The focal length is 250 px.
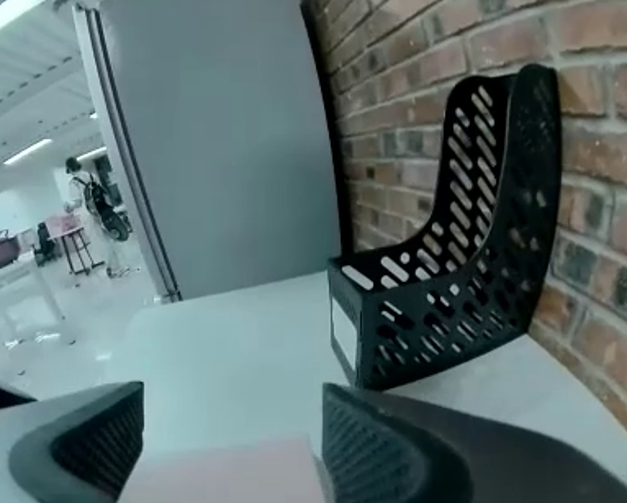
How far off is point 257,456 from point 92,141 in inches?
197.41

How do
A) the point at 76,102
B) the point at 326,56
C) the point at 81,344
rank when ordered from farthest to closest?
the point at 76,102 → the point at 81,344 → the point at 326,56

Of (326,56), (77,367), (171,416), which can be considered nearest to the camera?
(171,416)

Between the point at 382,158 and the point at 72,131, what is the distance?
5050 millimetres

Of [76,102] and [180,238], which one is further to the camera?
[76,102]

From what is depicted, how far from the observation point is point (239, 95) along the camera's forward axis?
1.685 ft

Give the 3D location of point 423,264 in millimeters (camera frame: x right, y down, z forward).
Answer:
(131, 14, 302)

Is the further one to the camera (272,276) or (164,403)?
(272,276)

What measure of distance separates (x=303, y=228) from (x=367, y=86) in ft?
1.228

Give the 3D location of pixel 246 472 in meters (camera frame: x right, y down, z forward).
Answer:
(-0.045, 0.196, 0.167)

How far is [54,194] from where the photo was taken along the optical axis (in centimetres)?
287.3

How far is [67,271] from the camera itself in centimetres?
288.4

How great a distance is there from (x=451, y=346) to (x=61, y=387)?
2.160 meters

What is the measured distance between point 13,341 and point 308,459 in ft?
11.127

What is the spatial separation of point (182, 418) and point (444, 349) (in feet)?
0.952

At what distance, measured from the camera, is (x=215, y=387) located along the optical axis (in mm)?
257

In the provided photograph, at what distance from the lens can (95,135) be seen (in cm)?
292.9

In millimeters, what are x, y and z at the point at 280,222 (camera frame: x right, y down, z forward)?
(-83, -78, 649)

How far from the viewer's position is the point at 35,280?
118.3 centimetres

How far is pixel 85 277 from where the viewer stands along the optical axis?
2.605 meters

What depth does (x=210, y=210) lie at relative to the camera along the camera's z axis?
57.5 centimetres

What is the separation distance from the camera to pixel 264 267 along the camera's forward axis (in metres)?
0.677

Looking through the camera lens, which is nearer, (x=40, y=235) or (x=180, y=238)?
(x=180, y=238)
